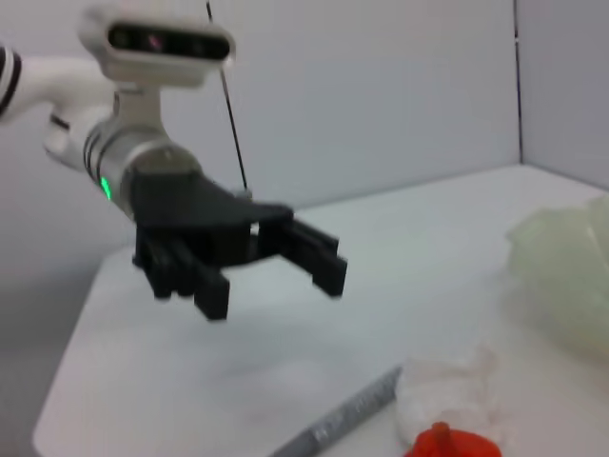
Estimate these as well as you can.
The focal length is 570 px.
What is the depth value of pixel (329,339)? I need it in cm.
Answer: 44.6
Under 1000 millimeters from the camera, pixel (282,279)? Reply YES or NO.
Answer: YES
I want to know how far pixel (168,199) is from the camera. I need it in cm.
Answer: 32.7
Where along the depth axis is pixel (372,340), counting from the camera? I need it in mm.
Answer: 436
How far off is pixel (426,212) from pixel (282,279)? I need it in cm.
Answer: 22.1
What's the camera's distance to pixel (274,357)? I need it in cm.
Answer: 43.4
